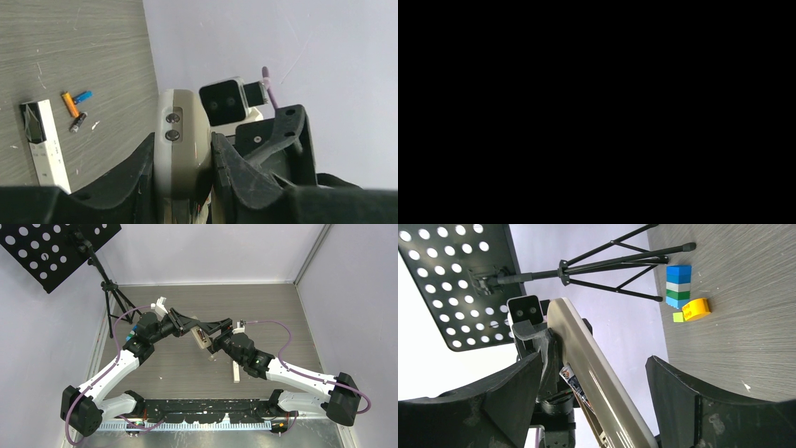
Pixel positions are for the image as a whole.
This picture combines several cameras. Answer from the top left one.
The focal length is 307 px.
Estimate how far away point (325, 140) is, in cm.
74.9
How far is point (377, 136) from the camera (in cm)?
71.4
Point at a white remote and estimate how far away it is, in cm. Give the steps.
Pixel: (46, 147)
Endpoints: (31, 151), (59, 144)
Apparent size = sqrt((59 - 31)^2 + (151 - 144)^2) = 29 px
Physical size: about 3.6 cm
Distance = focal length * physical size / apparent size = 307 * 3.6 / 29 = 38.1 cm
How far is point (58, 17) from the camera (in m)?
0.47
